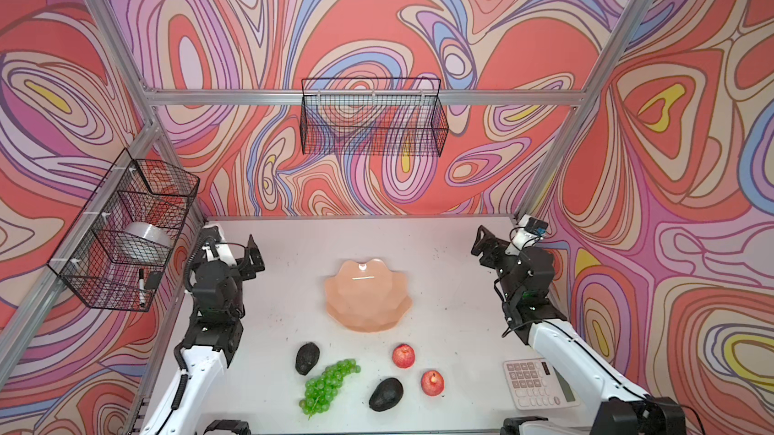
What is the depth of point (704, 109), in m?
0.641
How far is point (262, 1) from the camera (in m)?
0.779
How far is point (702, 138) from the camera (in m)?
0.633
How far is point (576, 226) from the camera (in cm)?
98.4
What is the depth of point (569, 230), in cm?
101.6
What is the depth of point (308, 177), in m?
1.153
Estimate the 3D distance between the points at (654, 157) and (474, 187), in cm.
51.3
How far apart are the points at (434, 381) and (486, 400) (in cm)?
14.3
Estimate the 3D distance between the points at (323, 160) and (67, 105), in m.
0.645
